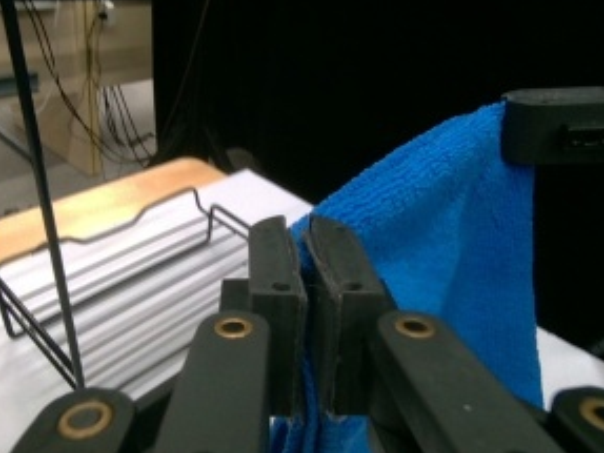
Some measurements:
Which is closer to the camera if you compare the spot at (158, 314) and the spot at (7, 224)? the spot at (158, 314)
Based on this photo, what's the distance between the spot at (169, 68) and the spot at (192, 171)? 887 millimetres
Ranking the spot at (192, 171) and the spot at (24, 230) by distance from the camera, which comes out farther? the spot at (192, 171)
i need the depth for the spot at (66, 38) 1307 millimetres
